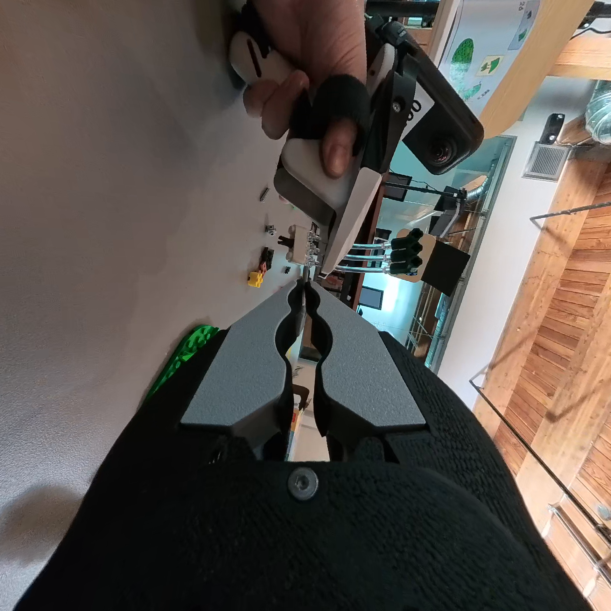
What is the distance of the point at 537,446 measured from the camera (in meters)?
2.696

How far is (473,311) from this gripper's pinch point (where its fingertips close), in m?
4.335

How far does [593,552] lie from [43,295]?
4.127m

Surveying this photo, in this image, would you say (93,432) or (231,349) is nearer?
(231,349)

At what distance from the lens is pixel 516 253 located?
11.365 feet

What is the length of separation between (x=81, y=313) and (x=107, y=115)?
0.081 meters

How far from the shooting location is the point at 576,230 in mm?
3218

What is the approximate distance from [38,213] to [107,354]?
0.222ft

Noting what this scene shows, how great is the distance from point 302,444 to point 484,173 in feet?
17.438

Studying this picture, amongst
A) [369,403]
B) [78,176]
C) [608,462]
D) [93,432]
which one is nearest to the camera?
[369,403]

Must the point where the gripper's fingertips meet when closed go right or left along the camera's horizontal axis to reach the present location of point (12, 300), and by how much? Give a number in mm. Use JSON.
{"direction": "left", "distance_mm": 97}

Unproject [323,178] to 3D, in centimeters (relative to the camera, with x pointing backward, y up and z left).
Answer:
(-15.3, 7.6, -1.1)

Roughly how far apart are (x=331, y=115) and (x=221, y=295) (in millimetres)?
154

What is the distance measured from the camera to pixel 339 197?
0.154m

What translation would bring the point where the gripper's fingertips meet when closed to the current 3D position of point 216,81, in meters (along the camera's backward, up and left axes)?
(-0.005, 0.125, 0.054)

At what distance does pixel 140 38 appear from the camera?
107 millimetres

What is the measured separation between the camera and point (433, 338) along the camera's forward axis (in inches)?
159.94

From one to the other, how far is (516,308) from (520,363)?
0.810m

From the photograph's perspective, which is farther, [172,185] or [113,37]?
[172,185]

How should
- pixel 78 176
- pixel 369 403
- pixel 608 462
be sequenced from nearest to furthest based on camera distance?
pixel 369 403
pixel 78 176
pixel 608 462

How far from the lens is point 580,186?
3.129 meters

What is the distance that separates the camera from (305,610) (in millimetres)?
37

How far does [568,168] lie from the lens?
10.263 ft

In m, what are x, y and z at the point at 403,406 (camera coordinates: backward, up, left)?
(-0.069, -0.027, -0.026)

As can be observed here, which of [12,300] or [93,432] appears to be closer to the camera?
[12,300]

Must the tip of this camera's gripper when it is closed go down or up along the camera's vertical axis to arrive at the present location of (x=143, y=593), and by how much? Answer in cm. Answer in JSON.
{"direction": "down", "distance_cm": 5.6}

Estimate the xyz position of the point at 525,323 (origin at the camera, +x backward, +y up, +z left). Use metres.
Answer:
(-3.546, -0.244, -3.040)
